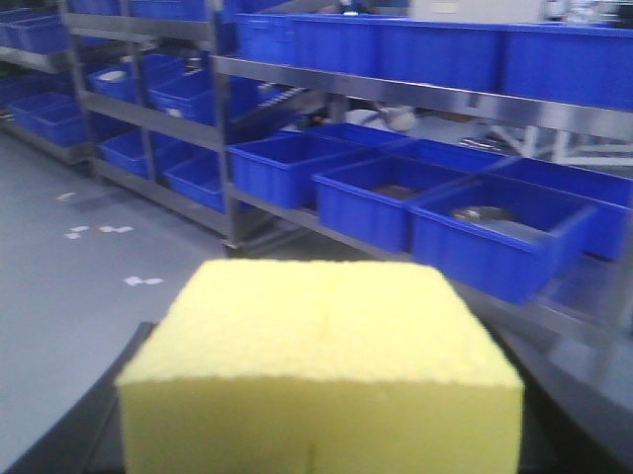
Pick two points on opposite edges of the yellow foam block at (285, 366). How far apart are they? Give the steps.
True size ≈ 6.1 cm
Opposite edges: (126, 366), (513, 366)
Apparent size = 513 - 126 = 387 px
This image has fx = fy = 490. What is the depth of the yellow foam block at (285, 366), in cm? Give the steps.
Depth = focal length · true size / apparent size = 490 · 6.1 / 387 = 7.7 cm
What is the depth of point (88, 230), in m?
2.382
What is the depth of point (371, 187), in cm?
181.7
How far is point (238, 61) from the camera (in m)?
1.740
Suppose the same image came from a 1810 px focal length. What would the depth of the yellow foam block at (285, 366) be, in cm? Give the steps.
Depth = focal length · true size / apparent size = 1810 · 6.1 / 387 = 28.5 cm
